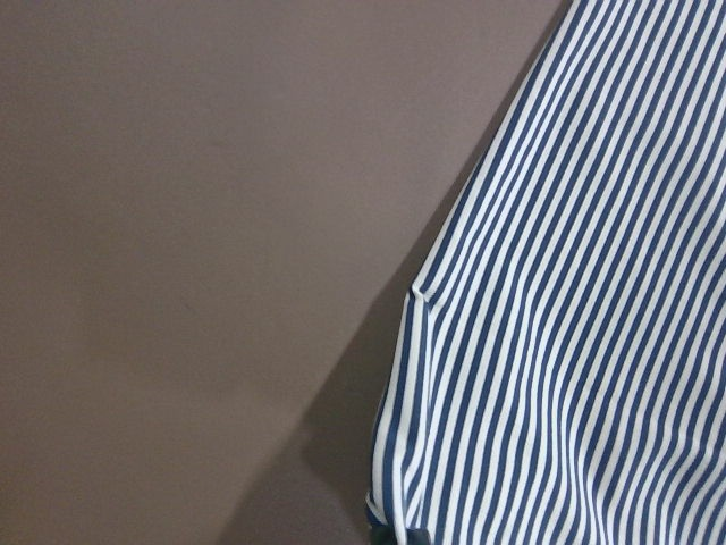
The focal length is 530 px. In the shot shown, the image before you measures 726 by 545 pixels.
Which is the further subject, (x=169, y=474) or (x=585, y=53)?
(x=585, y=53)

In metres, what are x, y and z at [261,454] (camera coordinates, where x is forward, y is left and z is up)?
(0.208, 0.040, -0.071)

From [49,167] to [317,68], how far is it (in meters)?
0.11

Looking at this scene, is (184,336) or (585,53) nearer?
(184,336)

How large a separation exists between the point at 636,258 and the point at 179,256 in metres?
0.19

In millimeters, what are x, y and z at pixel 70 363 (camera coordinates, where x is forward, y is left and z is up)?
(205, 114, -34)

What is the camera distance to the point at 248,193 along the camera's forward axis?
21.5 centimetres

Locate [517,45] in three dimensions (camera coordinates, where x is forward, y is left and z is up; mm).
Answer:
(228, -67, 99)

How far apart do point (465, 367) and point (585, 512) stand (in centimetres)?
7.9

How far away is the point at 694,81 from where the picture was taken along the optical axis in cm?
23.4

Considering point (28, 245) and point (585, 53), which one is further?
point (585, 53)

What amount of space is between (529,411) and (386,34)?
0.552 feet

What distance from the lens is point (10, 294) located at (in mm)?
204

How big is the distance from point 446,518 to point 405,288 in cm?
9.1

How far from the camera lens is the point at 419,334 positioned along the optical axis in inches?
8.03

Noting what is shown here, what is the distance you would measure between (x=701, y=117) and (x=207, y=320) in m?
0.23

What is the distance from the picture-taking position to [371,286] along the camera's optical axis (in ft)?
0.71

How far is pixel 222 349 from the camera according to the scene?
0.688ft

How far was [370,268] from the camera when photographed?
0.22 m

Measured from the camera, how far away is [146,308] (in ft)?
0.68

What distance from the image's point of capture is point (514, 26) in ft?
0.75
